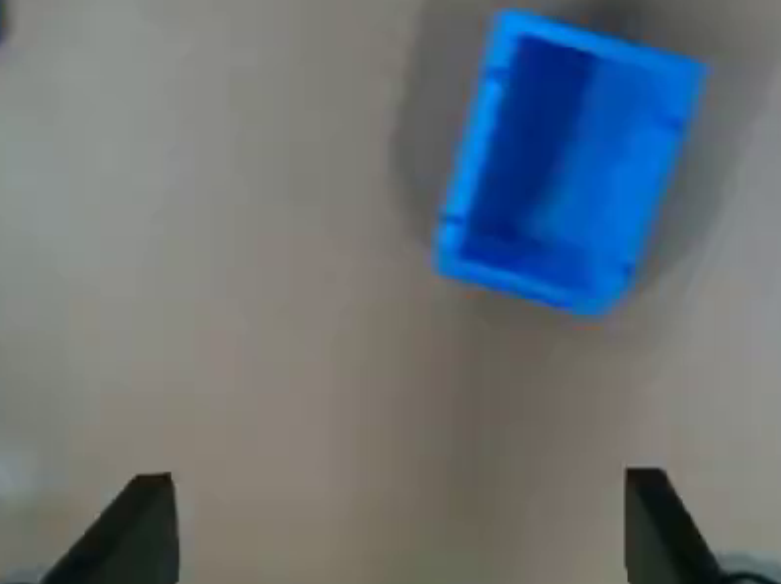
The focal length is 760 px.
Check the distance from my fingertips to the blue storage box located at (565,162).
about 0.367 m

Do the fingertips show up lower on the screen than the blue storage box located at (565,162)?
yes

